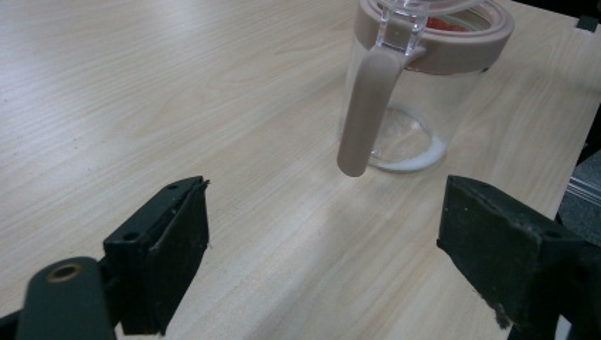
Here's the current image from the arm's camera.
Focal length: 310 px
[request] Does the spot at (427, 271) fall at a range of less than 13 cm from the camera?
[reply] No.
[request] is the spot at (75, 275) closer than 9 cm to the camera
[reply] Yes.
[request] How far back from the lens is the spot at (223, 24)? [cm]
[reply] 35.1 cm.
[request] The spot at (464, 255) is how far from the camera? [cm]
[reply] 8.1 cm.
